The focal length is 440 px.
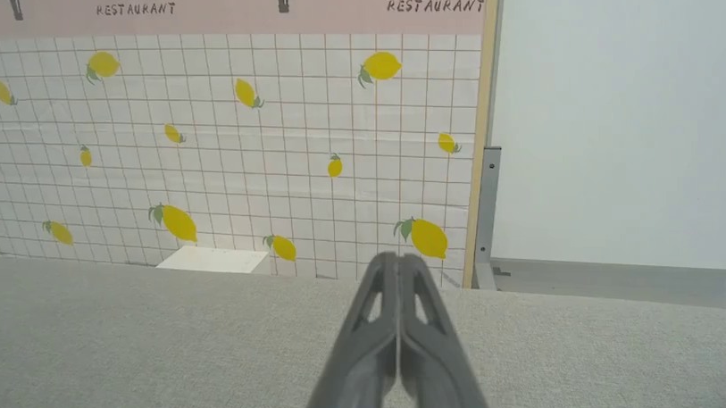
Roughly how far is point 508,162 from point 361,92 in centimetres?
38.1

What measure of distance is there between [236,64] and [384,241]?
47.6cm

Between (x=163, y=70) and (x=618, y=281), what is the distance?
3.781 feet

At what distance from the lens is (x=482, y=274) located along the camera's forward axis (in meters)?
1.022

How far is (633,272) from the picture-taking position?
104.2cm

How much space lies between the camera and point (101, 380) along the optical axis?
32.3cm

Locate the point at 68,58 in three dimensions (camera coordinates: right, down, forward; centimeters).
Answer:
(-63.0, -31.1, 97.1)

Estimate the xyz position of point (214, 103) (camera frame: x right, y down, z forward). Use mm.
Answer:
(-308, -210, 945)

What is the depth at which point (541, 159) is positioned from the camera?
99.0cm

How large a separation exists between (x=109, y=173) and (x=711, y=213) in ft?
4.570

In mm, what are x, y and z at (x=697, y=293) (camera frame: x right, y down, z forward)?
(820, 218, 1023)

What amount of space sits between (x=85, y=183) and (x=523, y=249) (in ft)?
3.530

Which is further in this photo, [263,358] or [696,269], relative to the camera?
[696,269]

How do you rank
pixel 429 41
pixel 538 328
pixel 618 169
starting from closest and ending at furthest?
1. pixel 538 328
2. pixel 429 41
3. pixel 618 169

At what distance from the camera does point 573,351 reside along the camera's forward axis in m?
0.346

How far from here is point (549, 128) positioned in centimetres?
96.4

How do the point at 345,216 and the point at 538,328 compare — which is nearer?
the point at 538,328

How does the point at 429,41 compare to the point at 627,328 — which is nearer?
the point at 627,328

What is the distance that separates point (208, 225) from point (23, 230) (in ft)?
1.778

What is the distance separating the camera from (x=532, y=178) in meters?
1.008

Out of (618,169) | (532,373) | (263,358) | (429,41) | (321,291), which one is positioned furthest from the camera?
(618,169)

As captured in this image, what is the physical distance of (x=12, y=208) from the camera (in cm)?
115.2

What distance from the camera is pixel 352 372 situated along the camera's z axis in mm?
70
